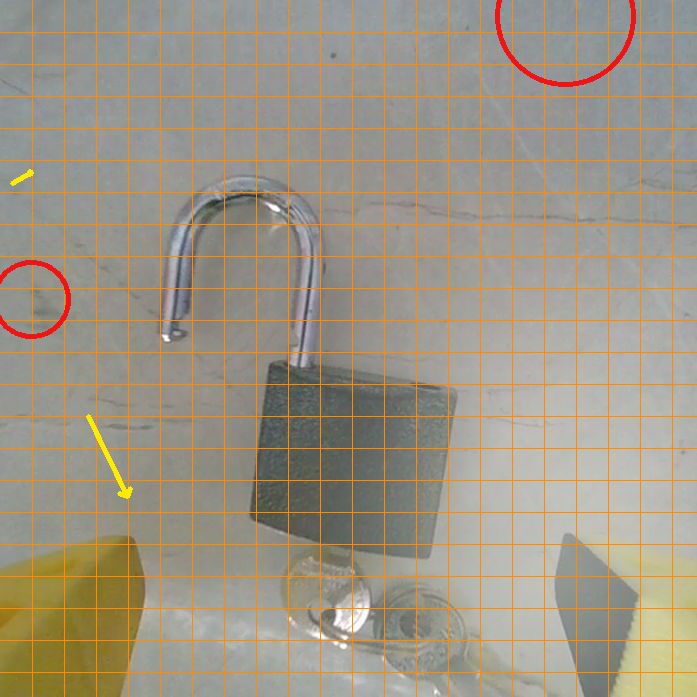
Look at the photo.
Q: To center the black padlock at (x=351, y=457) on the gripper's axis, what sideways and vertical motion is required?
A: right: 0.0 centimeters, up: 1.5 centimeters
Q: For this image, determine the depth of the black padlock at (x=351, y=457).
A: 9.4 centimeters
